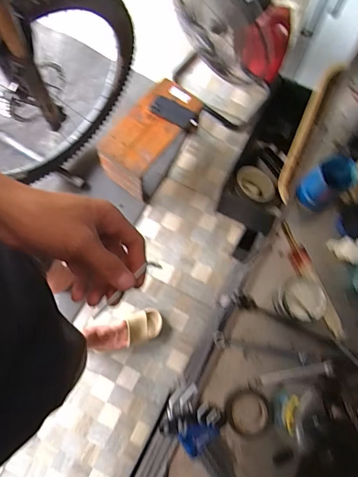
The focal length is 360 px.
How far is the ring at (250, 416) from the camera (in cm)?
45.6
